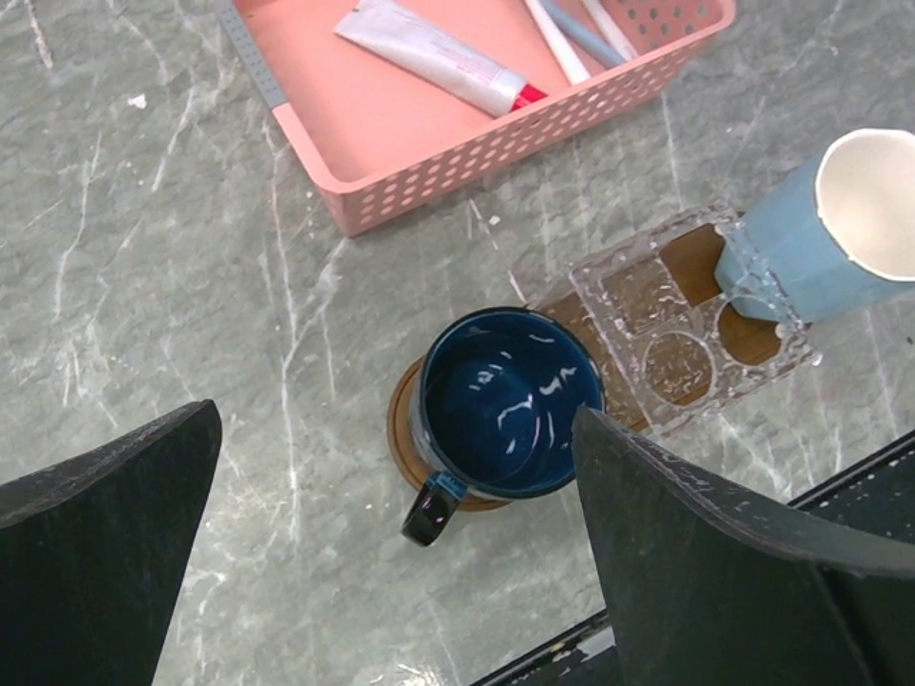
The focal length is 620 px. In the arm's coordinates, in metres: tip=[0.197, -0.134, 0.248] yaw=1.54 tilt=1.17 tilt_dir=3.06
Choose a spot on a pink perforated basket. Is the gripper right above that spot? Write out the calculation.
Pink perforated basket: pixel (392, 143)
Where the gripper would land: (362, 483)
Offset right in the picture ≈ 0.012 m
Offset up in the picture ≈ 0.232 m
Picture right, in the arm's axes = (cos(yaw), sin(yaw)) = (cos(1.54), sin(1.54)) = (0.031, 1.000)
Picture up, in the arm's axes = (-sin(yaw), cos(yaw)) = (-1.000, 0.031)
Move = offset right × picture right + offset up × picture up = 0.012 × (0.031, 1.000) + 0.232 × (-1.000, 0.031) = (-0.232, 0.019) m
Goal = tip + move = (0.197, -0.134) + (-0.232, 0.019) = (-0.035, -0.115) m
Length of the move = √((-0.232)² + 0.019²) = 0.233 m
Lined up (within 0.02 m)? 0.233 ≥ 0.02, so no
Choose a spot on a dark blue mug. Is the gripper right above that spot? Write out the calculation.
Dark blue mug: pixel (506, 382)
Where the gripper would land: (362, 483)
Offset right in the picture ≈ 0.079 m
Offset up in the picture ≈ 0.055 m
Picture right, in the arm's axes = (cos(yaw), sin(yaw)) = (cos(1.54), sin(1.54)) = (0.031, 1.000)
Picture up, in the arm's axes = (-sin(yaw), cos(yaw)) = (-1.000, 0.031)
Move = offset right × picture right + offset up × picture up = 0.079 × (0.031, 1.000) + 0.055 × (-1.000, 0.031) = (-0.053, 0.081) m
Goal = tip + move = (0.197, -0.134) + (-0.053, 0.081) = (0.144, -0.053) m
Length of the move = √((-0.053)² + 0.081²) = 0.097 m
Lined up (within 0.02 m)? 0.097 ≥ 0.02, so no
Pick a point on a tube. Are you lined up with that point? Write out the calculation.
Tube: pixel (381, 27)
Where the gripper would land: (362, 483)
Offset right in the picture ≈ 0.000 m
Offset up in the picture ≈ 0.317 m
Picture right, in the arm's axes = (cos(yaw), sin(yaw)) = (cos(1.54), sin(1.54)) = (0.031, 1.000)
Picture up, in the arm's axes = (-sin(yaw), cos(yaw)) = (-1.000, 0.031)
Move = offset right × picture right + offset up × picture up = 0.000 × (0.031, 1.000) + 0.317 × (-1.000, 0.031) = (-0.317, 0.010) m
Goal = tip + move = (0.197, -0.134) + (-0.317, 0.010) = (-0.120, -0.124) m
Length of the move = √((-0.317)² + 0.010²) = 0.317 m
Lined up (within 0.02 m)? 0.317 ≥ 0.02, so no
